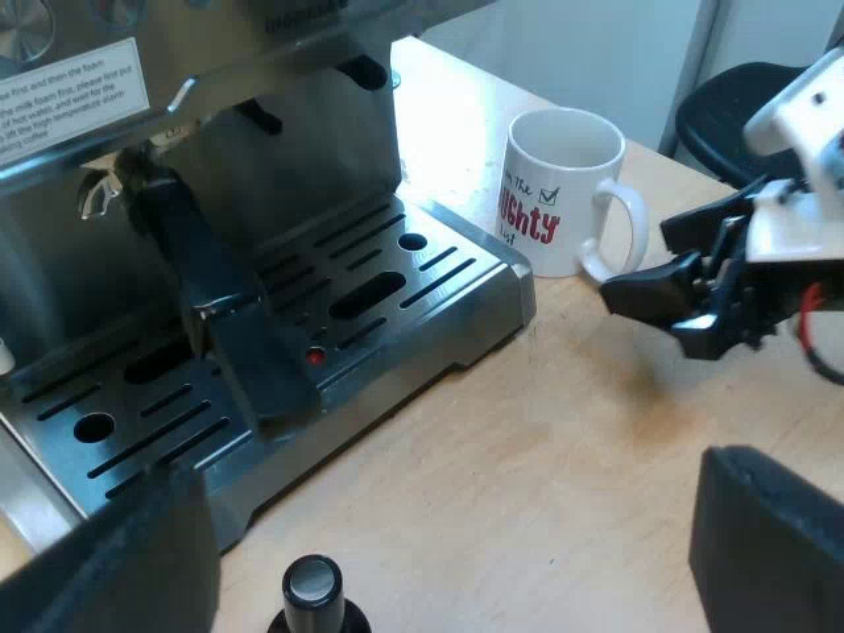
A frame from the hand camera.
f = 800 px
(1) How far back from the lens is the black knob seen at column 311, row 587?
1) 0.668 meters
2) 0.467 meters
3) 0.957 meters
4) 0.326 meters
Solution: 4)
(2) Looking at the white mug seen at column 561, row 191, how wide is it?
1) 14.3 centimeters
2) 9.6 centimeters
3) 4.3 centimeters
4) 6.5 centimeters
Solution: 2)
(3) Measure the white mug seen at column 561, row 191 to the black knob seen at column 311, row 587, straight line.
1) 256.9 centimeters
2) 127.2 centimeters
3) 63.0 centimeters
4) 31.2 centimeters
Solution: 4)
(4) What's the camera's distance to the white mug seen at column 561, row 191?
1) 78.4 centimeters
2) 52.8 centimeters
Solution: 2)
